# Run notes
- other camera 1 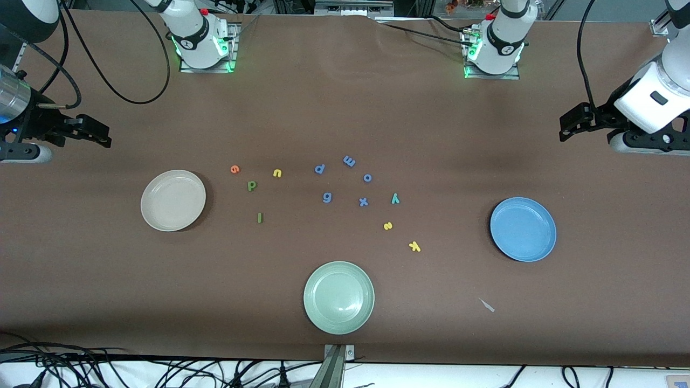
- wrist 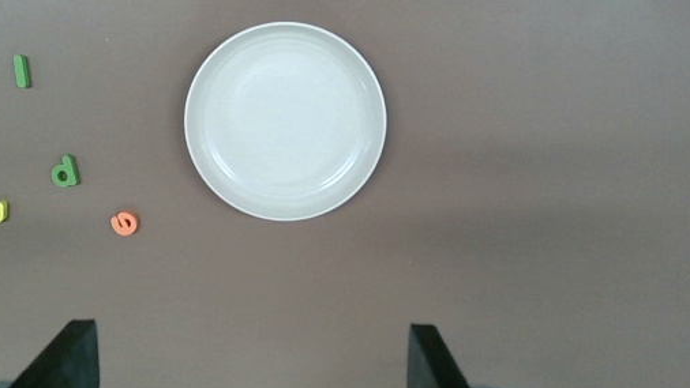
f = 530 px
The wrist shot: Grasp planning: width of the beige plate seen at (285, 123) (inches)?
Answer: 7.9
